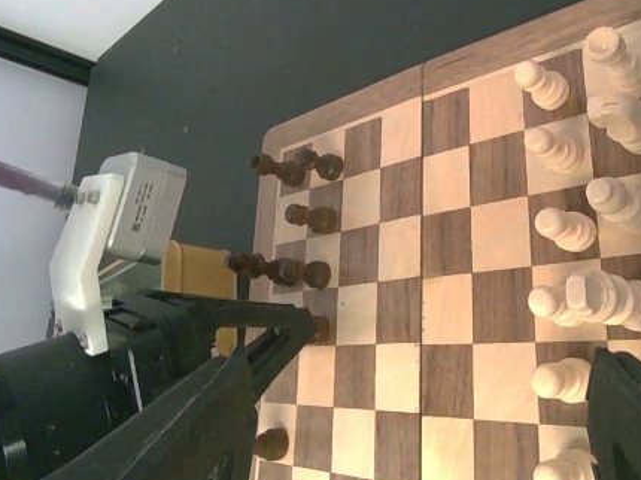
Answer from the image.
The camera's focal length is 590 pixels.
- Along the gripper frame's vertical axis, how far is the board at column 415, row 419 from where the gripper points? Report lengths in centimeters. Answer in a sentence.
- In the gripper's own frame, the vertical correction needed to align with the board at column 415, row 419 is 13.8 cm down.
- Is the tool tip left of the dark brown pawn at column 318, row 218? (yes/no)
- No
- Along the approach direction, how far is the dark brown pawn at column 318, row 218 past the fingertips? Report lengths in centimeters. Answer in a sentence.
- Projected onto the approach axis, the distance from the fingertips to the dark brown pawn at column 318, row 218 comes to 21.4 cm.
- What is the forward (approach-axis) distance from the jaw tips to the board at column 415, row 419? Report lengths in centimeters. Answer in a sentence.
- The forward distance from the fingertips along the tool axis to the board at column 415, row 419 is 11.7 cm.
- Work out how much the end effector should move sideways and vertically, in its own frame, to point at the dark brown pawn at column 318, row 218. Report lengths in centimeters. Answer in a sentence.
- The in-plane displacement from the gripper axis to the dark brown pawn at column 318, row 218 amounts to 5.5 cm to the left and 9.0 cm down.
